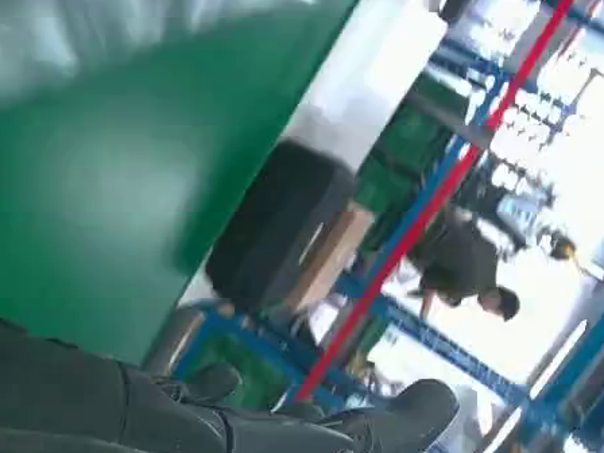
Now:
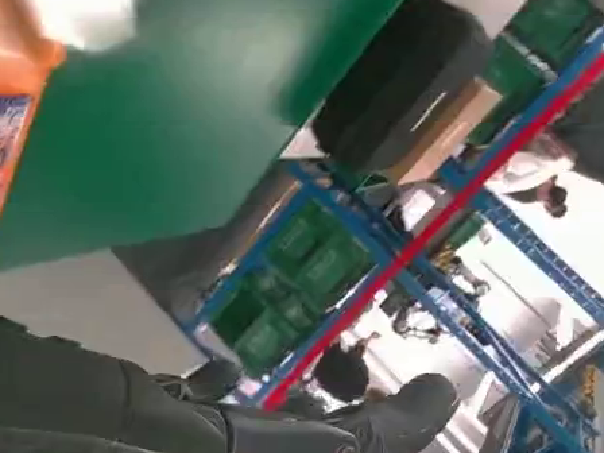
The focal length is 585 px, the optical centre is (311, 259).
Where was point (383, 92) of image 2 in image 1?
[266, 233]
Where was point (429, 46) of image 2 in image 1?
[301, 188]
